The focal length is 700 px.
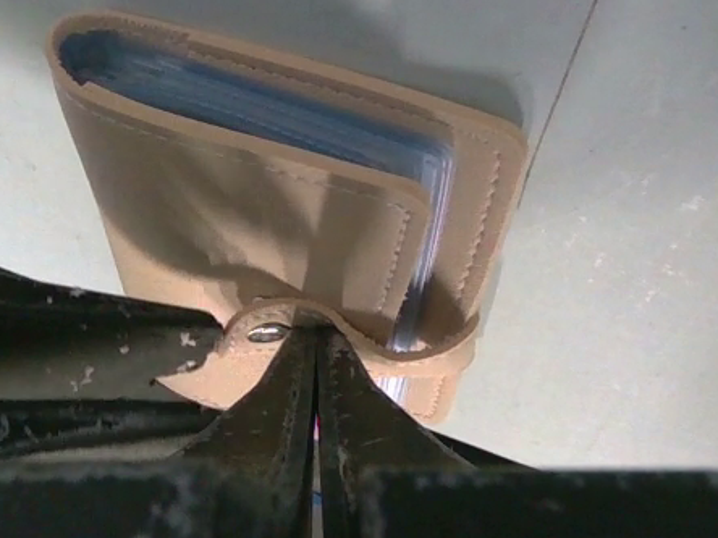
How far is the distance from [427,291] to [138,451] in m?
0.06

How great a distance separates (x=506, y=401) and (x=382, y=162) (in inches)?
2.87

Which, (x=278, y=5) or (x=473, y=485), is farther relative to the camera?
(x=278, y=5)

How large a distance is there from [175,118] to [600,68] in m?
0.06

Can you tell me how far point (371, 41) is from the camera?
0.09 m

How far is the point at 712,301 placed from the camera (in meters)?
0.11

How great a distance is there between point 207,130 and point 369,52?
0.03 metres

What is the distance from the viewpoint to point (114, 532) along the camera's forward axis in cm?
3.2

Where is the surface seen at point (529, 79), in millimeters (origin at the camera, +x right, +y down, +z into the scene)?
(22, -24, 90)

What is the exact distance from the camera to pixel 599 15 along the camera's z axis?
0.08 meters

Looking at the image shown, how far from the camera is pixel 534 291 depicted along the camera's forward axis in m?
0.12

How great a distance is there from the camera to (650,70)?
0.274 ft

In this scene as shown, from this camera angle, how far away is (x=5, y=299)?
111 mm

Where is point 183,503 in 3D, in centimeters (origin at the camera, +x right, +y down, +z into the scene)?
(-0.8, 1.1, 3.3)

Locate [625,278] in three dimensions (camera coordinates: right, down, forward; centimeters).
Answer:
(4.2, 0.1, 11.3)

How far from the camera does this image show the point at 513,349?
0.14 metres

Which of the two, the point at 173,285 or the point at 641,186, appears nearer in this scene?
the point at 641,186

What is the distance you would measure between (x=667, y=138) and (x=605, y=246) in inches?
0.91

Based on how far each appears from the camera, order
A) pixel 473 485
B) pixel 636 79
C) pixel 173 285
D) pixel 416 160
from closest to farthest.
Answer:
pixel 473 485 → pixel 636 79 → pixel 416 160 → pixel 173 285

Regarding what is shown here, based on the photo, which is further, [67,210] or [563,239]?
[67,210]

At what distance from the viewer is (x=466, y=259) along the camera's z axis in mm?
120

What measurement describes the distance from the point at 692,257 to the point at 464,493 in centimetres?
8.4

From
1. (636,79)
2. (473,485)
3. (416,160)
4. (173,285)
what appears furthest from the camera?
(173,285)
